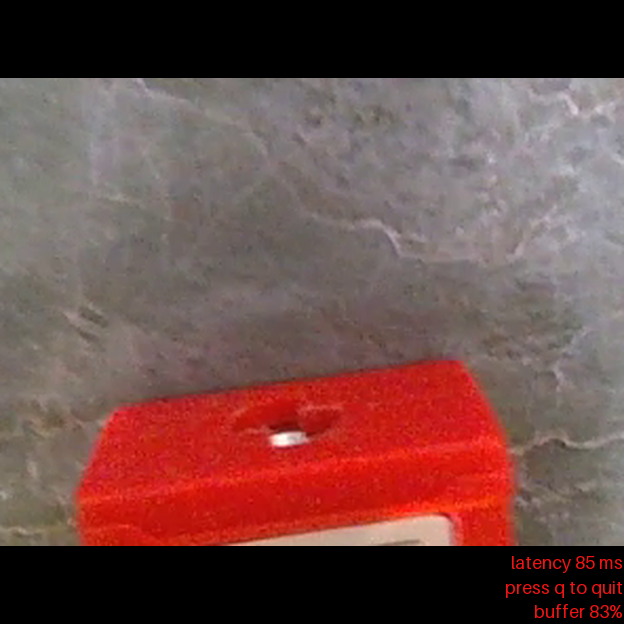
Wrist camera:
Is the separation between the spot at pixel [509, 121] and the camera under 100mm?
yes
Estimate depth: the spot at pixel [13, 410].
~89mm
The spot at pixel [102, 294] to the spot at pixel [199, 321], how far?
~10mm
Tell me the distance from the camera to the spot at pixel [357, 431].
~77mm
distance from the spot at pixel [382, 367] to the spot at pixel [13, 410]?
~40mm
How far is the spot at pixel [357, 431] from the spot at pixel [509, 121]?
~34mm
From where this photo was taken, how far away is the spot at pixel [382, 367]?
~89mm
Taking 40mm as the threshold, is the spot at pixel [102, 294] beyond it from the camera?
yes
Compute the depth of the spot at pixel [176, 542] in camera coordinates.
~74mm
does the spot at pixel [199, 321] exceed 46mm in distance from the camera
yes
